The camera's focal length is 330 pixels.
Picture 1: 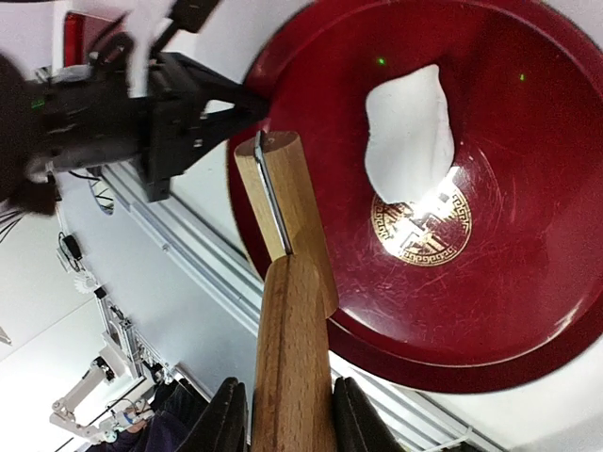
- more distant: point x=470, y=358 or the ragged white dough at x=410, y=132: point x=470, y=358
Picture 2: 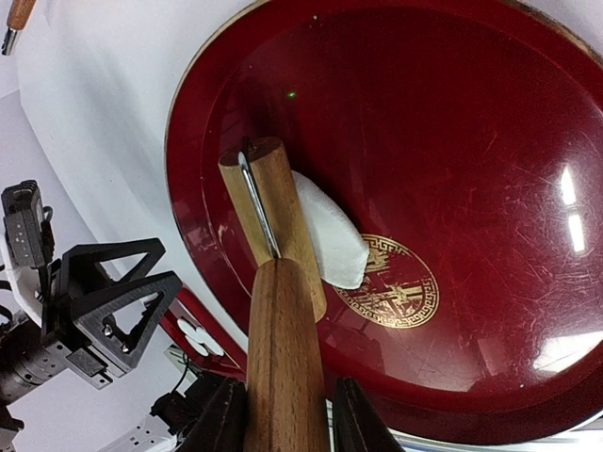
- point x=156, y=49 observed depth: 178 millimetres
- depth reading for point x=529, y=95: 82 millimetres
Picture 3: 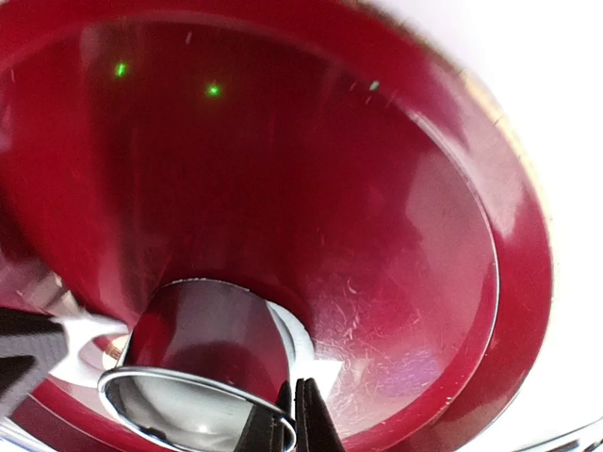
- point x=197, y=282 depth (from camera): 98 millimetres
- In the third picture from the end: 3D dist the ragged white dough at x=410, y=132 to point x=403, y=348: 188 millimetres
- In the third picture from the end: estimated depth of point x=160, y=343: 635 millimetres
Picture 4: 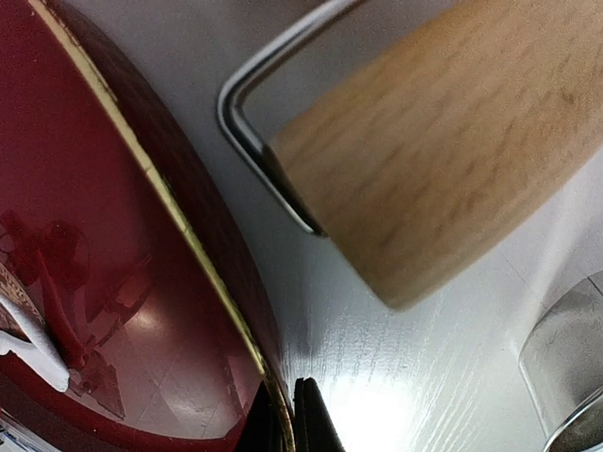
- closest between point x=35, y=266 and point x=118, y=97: point x=118, y=97
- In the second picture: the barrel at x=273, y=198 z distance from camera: 135 millimetres
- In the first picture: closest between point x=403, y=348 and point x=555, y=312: point x=555, y=312
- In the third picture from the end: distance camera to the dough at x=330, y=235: 162 millimetres
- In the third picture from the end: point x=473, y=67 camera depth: 89 millimetres
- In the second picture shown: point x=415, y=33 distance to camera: 94 millimetres
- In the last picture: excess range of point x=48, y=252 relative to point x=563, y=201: 23 millimetres
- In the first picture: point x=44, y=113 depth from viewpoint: 119 millimetres
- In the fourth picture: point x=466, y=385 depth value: 96 millimetres
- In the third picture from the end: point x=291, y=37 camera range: 122 millimetres
